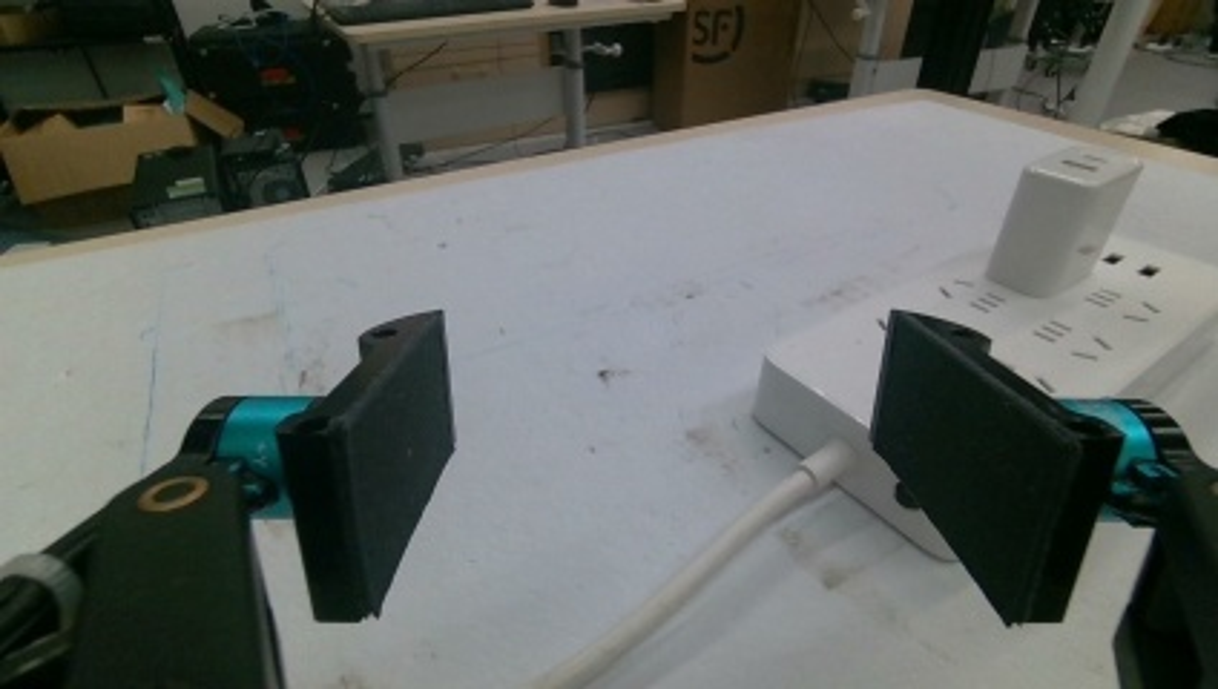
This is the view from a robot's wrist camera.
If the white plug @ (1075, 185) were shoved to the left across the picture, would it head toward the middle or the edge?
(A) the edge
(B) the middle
B

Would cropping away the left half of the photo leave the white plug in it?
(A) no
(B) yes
B

